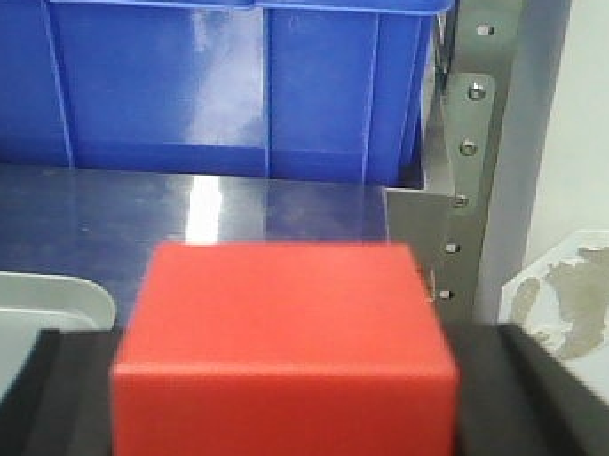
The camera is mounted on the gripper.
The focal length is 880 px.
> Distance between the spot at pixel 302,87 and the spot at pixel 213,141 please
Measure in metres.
0.073 m
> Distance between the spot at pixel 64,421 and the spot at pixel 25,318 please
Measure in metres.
0.368 m
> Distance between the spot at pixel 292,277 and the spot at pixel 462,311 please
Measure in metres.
0.696 m
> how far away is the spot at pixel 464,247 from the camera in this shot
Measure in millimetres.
756 mm
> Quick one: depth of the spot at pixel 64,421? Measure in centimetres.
9.2 cm
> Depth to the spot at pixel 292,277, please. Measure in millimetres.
97 mm
